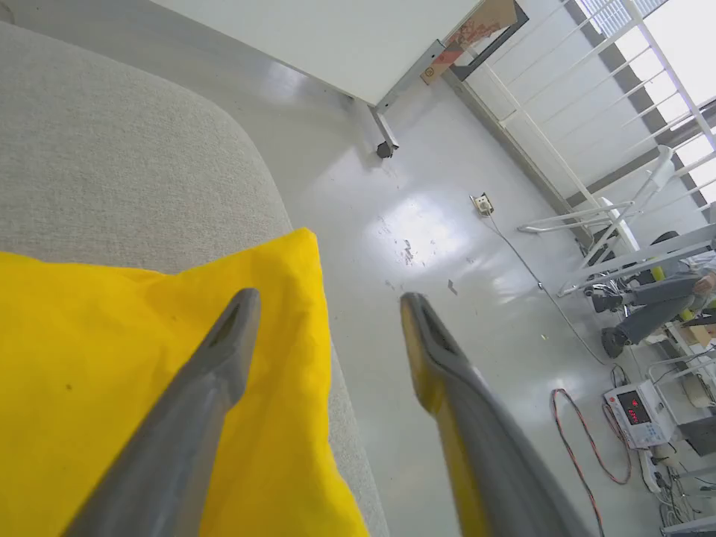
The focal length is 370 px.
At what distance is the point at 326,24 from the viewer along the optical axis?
100.6 centimetres

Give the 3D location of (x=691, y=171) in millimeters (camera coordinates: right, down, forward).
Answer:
(2519, -732, 2972)

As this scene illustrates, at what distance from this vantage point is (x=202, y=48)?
38.81 inches

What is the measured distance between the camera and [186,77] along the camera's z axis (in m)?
0.88

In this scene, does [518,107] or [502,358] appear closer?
[502,358]

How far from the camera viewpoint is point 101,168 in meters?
0.21

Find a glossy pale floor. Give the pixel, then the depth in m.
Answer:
(435, 224), 1.517 m

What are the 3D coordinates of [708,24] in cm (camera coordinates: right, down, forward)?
(235.3, -163.8, 256.8)

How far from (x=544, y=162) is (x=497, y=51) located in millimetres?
1000

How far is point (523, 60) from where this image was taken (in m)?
3.06

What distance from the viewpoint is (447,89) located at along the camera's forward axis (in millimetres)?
2852

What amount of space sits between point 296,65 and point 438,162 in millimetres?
996

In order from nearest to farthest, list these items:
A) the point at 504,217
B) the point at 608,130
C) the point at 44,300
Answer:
the point at 44,300 < the point at 504,217 < the point at 608,130

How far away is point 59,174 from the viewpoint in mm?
188

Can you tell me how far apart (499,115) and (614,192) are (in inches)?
44.59

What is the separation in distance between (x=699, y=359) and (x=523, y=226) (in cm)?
157.8

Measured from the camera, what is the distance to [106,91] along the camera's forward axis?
24.7 cm

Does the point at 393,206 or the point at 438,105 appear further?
the point at 438,105
